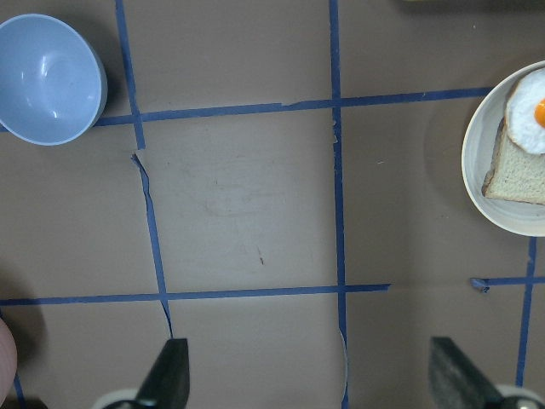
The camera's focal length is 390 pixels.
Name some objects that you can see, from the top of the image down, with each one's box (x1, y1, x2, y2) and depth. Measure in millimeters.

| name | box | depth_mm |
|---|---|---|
| light blue bowl | [0, 14, 107, 145] | 460 |
| white plate | [462, 61, 545, 236] | 471 |
| fried egg | [506, 68, 545, 154] | 427 |
| bread slice | [482, 120, 545, 204] | 452 |
| pink object | [0, 320, 17, 406] | 527 |

